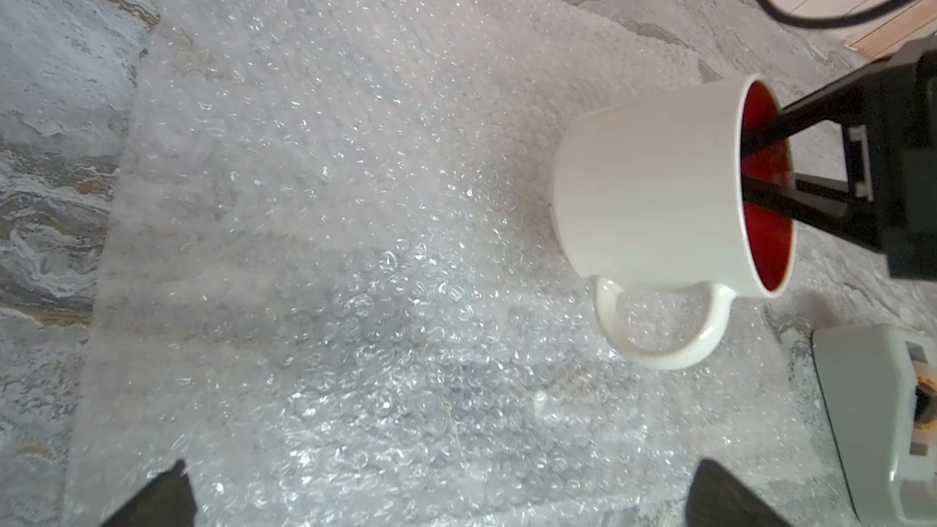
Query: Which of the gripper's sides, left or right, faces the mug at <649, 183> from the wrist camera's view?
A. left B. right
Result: B.
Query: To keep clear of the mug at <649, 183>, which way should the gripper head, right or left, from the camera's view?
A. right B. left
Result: B.
